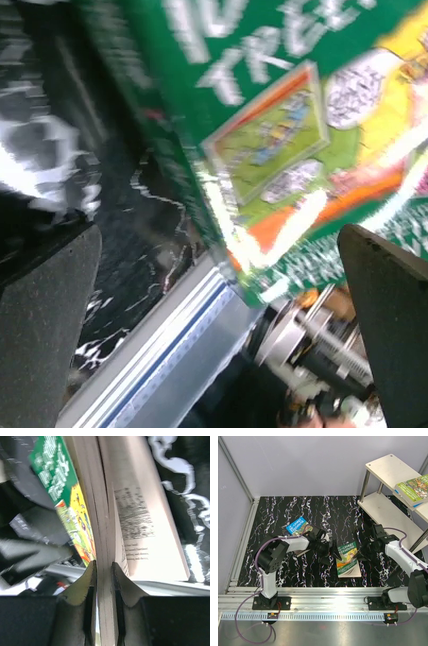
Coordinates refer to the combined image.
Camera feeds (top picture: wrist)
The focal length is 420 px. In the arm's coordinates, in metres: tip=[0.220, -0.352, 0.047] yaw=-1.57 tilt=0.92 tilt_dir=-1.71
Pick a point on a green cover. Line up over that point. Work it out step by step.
Green cover: at (310, 99)
Spot straight below the gripper: (221, 230)
Offset right in the image ≈ 0.023 m
Offset up in the image ≈ 0.054 m
Image right, in the arm's axes = (cos(yaw), sin(yaw)) = (cos(-1.57), sin(-1.57)) = (0.001, -1.000)
Image up, in the arm's axes = (-sin(yaw), cos(yaw)) = (1.000, 0.001)
Move = offset right × image right + offset up × image up = 0.023 × (0.001, -1.000) + 0.054 × (1.000, 0.001) = (0.054, -0.023) m
New position = tip + move = (0.220, -0.352) + (0.054, -0.023) = (0.274, -0.375) m
Length of the move = √(0.054² + (-0.023)²) = 0.059 m
Lined up before the move (within 0.02 m)? 0.059 ≥ 0.02, so no
